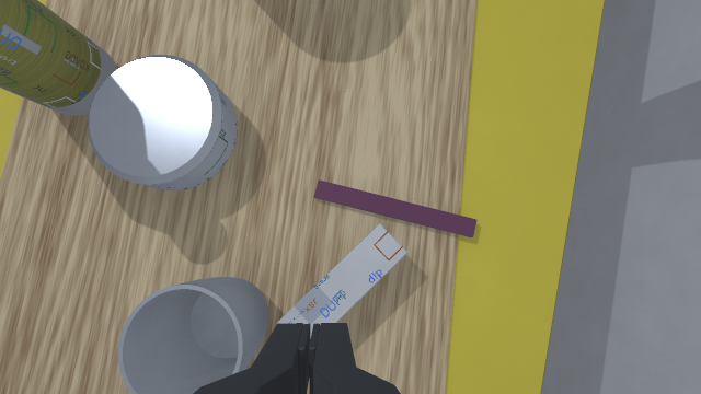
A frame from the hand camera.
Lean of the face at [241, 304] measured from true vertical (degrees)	1
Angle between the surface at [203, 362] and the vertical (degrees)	6
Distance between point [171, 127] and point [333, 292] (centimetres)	14.1
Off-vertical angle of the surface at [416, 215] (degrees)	90
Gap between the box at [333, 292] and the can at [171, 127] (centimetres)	10.3
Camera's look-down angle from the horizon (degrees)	83
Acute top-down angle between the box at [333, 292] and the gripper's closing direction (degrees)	43
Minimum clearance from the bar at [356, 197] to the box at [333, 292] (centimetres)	0.7
